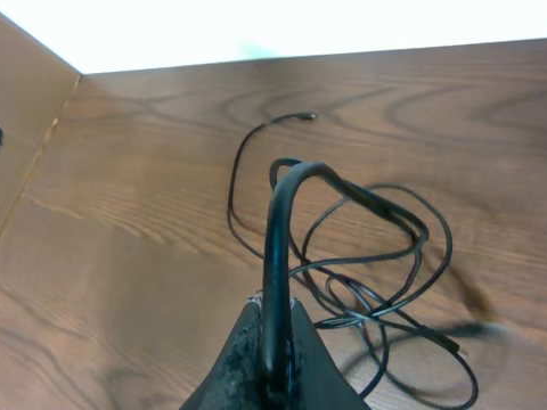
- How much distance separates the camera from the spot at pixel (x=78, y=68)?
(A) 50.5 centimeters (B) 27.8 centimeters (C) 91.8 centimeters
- C
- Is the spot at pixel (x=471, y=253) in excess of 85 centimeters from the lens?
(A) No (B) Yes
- A
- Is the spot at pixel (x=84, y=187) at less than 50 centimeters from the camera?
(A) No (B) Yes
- A
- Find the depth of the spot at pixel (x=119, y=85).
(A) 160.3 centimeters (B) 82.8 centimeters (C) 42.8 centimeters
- B
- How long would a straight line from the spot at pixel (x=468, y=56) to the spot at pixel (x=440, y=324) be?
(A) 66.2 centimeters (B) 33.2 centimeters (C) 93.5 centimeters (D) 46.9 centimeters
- B
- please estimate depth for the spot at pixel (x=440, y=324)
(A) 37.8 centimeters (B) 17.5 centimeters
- A
